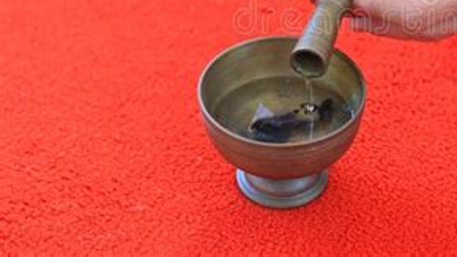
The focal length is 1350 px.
Question: Would you mind estimating how wide the brass bowl is (cm)? Just the number.
Answer: 8.1

Question: depth of the brass bowl
Measure in cm. Just the number.
Answer: 60.0

